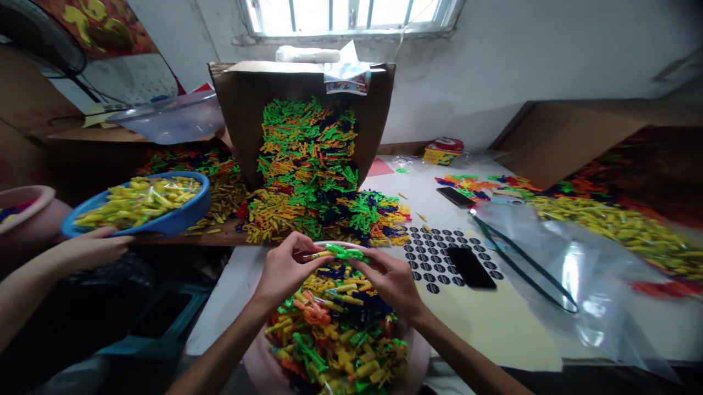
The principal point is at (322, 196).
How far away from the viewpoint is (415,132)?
3.399ft

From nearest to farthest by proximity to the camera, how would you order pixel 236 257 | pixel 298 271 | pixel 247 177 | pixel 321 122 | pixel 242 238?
pixel 298 271 → pixel 236 257 → pixel 242 238 → pixel 247 177 → pixel 321 122

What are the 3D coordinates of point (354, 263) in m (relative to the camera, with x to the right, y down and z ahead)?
(0.052, 0.146, 0.282)

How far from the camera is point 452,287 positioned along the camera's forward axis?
1.573 feet

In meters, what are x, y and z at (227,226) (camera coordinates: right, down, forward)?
(-0.364, 0.156, 0.666)

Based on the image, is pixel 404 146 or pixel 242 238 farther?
pixel 404 146

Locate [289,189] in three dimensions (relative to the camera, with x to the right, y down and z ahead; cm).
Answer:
(-14.0, -3.8, 73.4)

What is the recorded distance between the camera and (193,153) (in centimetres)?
88.8

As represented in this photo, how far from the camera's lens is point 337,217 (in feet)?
2.067

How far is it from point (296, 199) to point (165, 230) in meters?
0.393

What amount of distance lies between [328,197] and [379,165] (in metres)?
0.557

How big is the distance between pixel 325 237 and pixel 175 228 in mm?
418

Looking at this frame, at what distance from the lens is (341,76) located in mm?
493

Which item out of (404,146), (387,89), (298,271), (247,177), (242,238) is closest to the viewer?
(298,271)

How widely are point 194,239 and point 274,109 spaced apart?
2.679 feet

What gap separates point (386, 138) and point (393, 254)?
3.099 ft

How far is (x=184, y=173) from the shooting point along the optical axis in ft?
1.614

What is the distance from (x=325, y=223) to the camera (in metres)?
0.614

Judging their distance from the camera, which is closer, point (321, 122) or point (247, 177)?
point (247, 177)

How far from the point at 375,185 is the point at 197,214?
75.8 cm

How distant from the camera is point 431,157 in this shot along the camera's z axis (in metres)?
1.078

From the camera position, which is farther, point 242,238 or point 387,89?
point 242,238

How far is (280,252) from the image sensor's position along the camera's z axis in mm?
255
